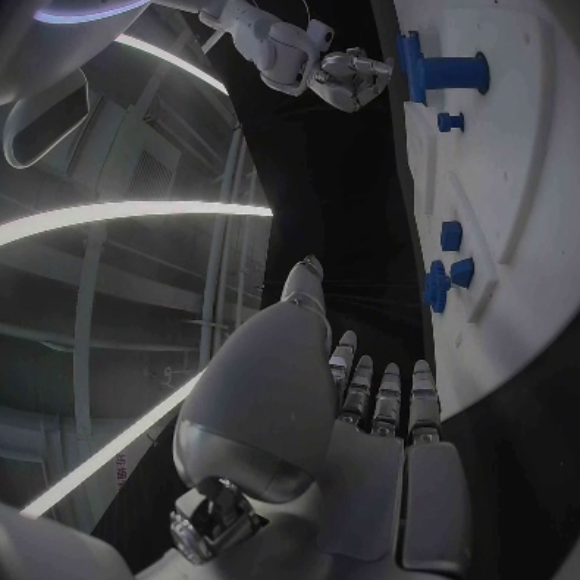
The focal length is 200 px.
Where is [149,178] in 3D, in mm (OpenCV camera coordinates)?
(-1762, -1125, 1988)

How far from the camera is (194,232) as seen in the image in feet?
7.996

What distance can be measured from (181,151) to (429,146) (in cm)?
307.5

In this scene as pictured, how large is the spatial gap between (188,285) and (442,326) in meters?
2.645

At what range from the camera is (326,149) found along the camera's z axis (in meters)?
1.192

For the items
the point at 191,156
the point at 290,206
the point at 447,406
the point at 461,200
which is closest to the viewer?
the point at 461,200

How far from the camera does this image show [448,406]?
170mm

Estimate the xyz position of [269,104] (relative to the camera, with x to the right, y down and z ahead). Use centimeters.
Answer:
(-15.1, -102.9, 115.7)

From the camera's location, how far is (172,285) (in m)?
2.232

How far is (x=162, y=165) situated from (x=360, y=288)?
2648 mm

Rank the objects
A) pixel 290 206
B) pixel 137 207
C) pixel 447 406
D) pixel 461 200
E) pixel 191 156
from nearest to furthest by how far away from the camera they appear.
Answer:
pixel 461 200 → pixel 447 406 → pixel 137 207 → pixel 290 206 → pixel 191 156

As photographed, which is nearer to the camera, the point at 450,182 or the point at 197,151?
the point at 450,182

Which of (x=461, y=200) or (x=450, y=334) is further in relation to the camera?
(x=450, y=334)

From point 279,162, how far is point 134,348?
218.0 centimetres

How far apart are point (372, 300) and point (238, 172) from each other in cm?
272.4

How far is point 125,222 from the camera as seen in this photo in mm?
1719

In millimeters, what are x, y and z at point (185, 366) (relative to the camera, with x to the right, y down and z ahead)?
(-1405, 807, 2379)

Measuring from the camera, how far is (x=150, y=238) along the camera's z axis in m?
1.984

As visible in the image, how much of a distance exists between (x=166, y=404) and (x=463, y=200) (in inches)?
79.12

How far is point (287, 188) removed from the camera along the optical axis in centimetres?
158.2

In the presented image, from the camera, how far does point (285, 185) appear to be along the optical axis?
5.143 ft

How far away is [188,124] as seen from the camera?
228.4 cm

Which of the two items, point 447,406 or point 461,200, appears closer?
point 461,200
